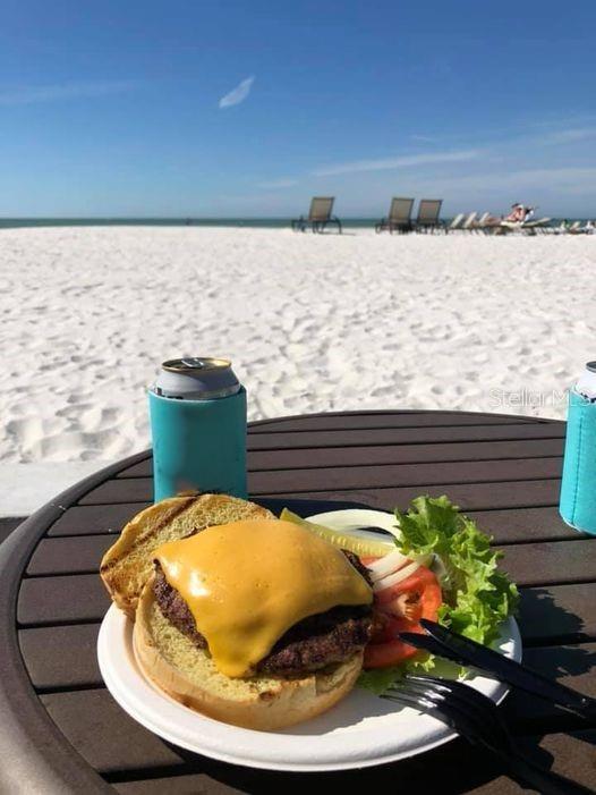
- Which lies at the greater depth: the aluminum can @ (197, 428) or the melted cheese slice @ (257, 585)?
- The aluminum can is more distant.
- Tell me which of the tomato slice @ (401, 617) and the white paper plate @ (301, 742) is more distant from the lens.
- It's the tomato slice.
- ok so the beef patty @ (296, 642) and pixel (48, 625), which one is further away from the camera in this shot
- The farther one is pixel (48, 625).
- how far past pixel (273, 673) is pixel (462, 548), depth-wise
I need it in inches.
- by 4.3 inches
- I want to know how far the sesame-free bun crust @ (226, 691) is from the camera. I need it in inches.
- Roughly 21.6 inches from the viewpoint.
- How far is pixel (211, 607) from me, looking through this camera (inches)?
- It's about 22.3 inches away.
